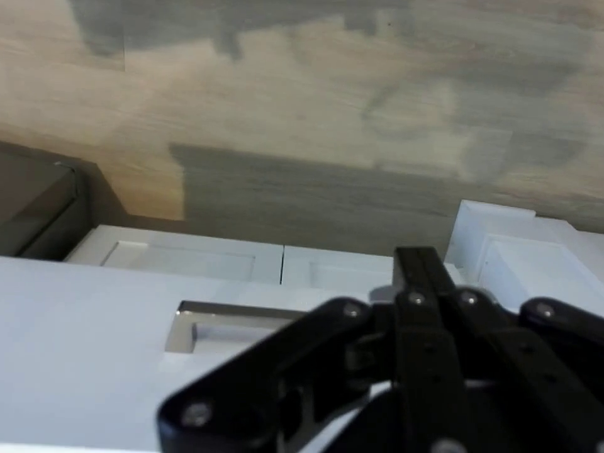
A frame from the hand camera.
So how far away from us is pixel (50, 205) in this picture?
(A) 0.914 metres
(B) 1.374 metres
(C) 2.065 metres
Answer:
(A) 0.914 metres
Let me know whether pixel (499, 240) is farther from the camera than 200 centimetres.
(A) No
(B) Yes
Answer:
(A) No
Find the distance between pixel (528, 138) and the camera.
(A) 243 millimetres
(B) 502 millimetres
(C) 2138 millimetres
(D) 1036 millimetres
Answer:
(D) 1036 millimetres
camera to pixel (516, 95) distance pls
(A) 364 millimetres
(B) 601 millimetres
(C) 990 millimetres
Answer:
(C) 990 millimetres
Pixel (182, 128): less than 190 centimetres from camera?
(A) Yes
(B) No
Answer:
(A) Yes
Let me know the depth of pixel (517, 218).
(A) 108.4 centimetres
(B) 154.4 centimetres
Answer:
(A) 108.4 centimetres
